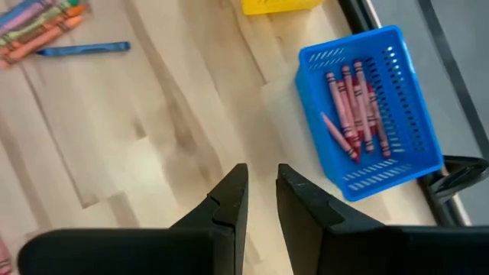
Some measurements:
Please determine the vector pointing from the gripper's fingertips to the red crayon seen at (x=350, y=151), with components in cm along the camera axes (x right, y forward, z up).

(11.3, 17.6, 0.0)

